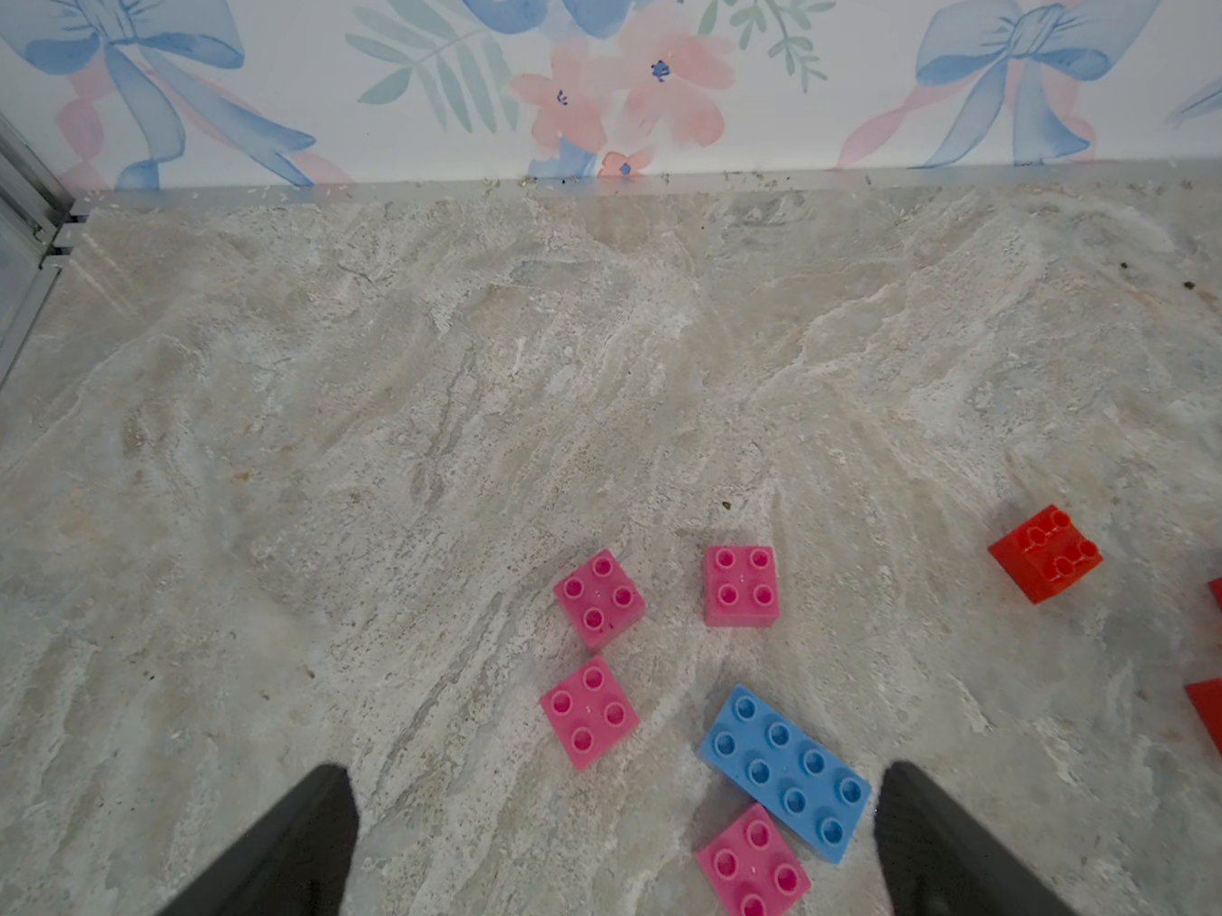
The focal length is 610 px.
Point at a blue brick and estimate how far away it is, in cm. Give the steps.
Pixel: (796, 779)
Opposite edges: (763, 805), (814, 741)
Size in the image = sqrt((814 - 763)^2 + (805 - 741)^2) = 82 px
Physical size ≈ 3.1 cm
Depth = focal length * physical size / size in the image = 610 * 3.1 / 82 = 23.1 cm
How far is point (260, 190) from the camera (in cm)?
45.4
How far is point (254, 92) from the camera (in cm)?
40.3
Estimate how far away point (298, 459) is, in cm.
33.7
